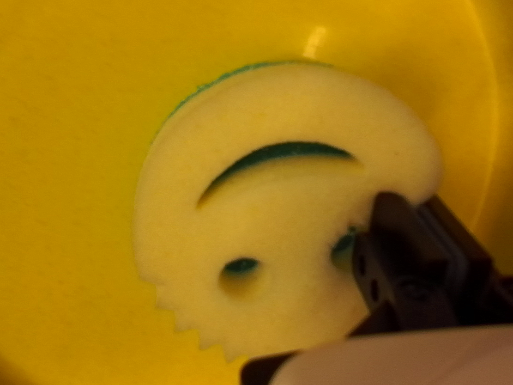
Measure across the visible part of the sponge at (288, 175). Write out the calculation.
Real size: about 9.6 cm
Edges: (199, 336), (346, 72)
Size in pixels = sqrt((346 - 199)^2 + (336 - 72)^2) = 302 px
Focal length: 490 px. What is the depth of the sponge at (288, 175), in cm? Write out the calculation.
Distance from the camera = focal length * real size / size in pixels = 490 * 9.6 / 302 = 15.6 cm
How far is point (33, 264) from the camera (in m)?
0.189
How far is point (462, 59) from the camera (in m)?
0.173
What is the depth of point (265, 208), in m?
0.148
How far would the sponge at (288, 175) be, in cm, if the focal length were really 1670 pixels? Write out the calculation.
Distance from the camera = focal length * real size / size in pixels = 1670 * 9.6 / 302 = 53.1 cm
